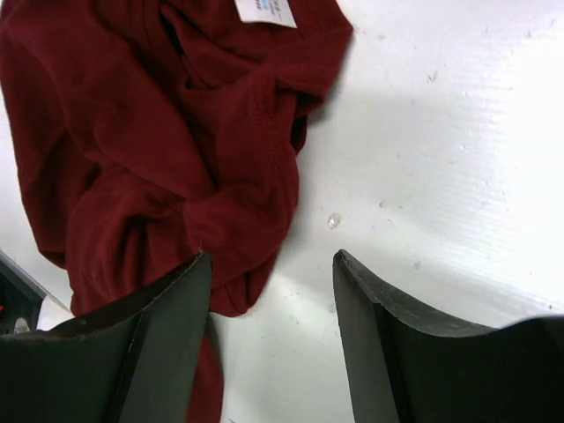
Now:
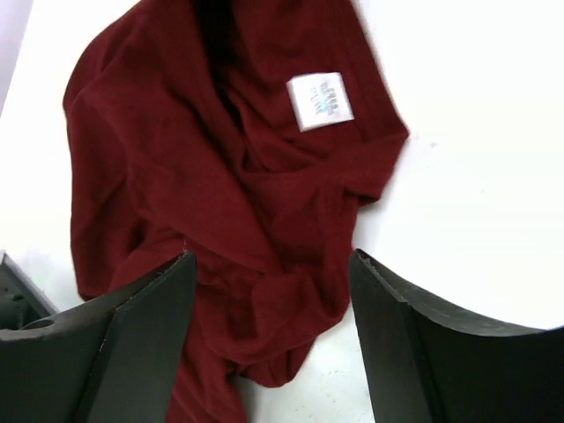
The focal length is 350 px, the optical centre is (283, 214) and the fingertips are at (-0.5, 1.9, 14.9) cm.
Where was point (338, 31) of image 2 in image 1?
out of view
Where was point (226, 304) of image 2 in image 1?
[177, 234]
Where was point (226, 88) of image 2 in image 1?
[158, 3]
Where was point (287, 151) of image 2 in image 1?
[225, 60]
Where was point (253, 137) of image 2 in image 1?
[188, 50]
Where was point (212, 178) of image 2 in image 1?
[152, 103]
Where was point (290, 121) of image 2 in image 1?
[228, 27]
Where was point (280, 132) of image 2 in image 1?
[218, 41]
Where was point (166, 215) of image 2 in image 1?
[109, 151]
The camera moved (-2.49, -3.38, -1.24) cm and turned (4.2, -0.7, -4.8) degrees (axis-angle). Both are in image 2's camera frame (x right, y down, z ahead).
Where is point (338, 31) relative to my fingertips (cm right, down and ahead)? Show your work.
Match in image 1: out of view, so can't triangulate
Depth by eye ≈ 21.3 cm
Right of the camera ≈ 3.4 cm
Down from the camera ≈ -11.3 cm
Offset = (right, down, depth) − fingertips = (3.4, -11.3, 21.3) − (-0.5, 1.9, 14.9) = (3.9, -13.2, 6.4) cm
If I closed now, would that point be between the fingertips? no
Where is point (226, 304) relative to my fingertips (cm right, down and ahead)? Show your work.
Match in image 1: (177, 234)
Lens distortion: small
With the camera's turn undone = (177, 234) rotated by (-4.2, 0.7, 4.8) degrees = (179, 251)
Shift in y = 251 − 304 = -53 px
Pixels from centre = 251 − 214 = 37 px
Depth = (focal length × move down − pixels from centre × move ahead) / shift = (350 × (-3.38) − 37 × (-1.24)) / (-53) = (-1183 − (-45.88)) / (-53) = -1137.12 / (-53) = 21.5 cm
Right of the camera = (x − centre x) × depth / focal length = (226 − 283) × 21.5 / 350 = -3.5 cm
Down from the camera = (y − centre y) × depth / focal length = (304 − 214) × 21.5 / 350 = 5.5 cm
Offset = (right, down, depth) − fingertips = (-3.5, 5.5, 21.5) − (-0.5, 1.9, 14.9) = (-3.0, 3.6, 6.6) cm
If I closed now, would that point be between the fingertips? no
